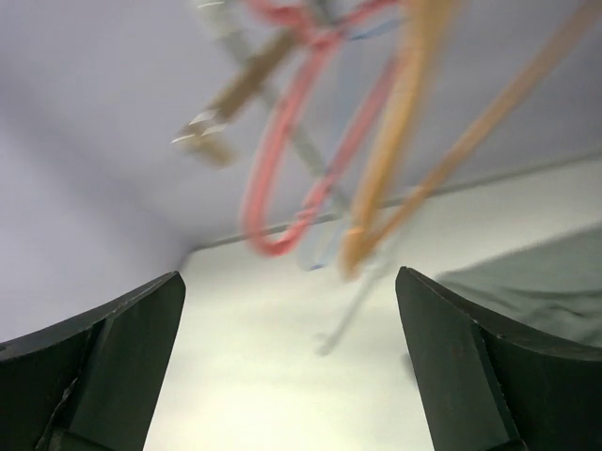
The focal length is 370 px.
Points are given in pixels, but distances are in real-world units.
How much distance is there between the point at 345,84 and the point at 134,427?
65.7 centimetres

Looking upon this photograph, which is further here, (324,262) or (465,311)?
(324,262)

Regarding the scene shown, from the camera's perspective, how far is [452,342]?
95 mm

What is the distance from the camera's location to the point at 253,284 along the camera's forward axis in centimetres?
85.6

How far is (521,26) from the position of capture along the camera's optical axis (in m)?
0.519

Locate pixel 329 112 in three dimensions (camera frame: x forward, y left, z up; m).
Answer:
(0.723, -0.052, 0.226)

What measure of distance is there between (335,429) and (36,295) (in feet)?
2.218

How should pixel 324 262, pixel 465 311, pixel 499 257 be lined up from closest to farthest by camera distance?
pixel 465 311, pixel 499 257, pixel 324 262

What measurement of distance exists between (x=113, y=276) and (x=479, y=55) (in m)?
0.905

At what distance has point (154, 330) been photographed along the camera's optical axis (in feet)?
0.390

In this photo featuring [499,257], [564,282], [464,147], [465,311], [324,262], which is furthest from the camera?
[324,262]

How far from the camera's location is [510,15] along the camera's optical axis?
51.3 cm

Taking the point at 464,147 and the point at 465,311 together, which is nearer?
the point at 465,311

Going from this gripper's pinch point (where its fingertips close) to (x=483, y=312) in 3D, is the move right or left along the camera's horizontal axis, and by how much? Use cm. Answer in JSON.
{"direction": "right", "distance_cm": 5.3}

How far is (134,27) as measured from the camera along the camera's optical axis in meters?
0.672

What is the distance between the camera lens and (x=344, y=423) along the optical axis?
1.748 ft

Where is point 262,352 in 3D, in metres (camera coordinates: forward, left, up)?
(0.702, 0.075, -0.236)

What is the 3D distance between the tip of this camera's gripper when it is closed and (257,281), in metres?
0.723

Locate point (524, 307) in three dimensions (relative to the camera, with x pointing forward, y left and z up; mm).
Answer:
(507, -305, -110)

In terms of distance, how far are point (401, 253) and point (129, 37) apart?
0.648 m

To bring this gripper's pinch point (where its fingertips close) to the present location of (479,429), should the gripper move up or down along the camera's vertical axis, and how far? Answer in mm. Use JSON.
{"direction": "down", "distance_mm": 26}

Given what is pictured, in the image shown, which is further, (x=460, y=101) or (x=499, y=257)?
(x=460, y=101)

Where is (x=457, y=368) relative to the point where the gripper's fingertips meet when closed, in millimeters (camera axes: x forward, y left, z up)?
(-56, -44, -16)

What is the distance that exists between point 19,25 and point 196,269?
655 millimetres

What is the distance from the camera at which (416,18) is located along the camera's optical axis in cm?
26.5

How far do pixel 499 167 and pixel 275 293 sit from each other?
0.512 m

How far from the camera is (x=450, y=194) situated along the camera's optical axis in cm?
72.7
